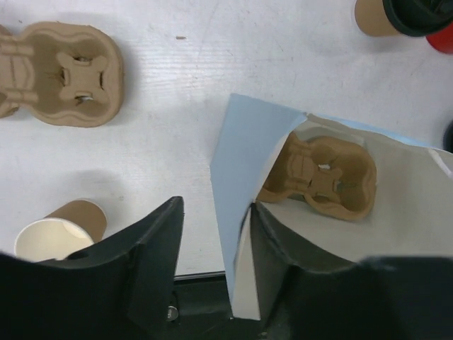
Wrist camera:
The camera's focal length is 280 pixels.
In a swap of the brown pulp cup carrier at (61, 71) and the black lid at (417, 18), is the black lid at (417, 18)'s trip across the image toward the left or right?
Left
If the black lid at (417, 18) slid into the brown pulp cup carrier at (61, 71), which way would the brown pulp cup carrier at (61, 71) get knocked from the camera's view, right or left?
Left
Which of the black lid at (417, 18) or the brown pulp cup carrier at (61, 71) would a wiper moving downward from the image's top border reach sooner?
The black lid
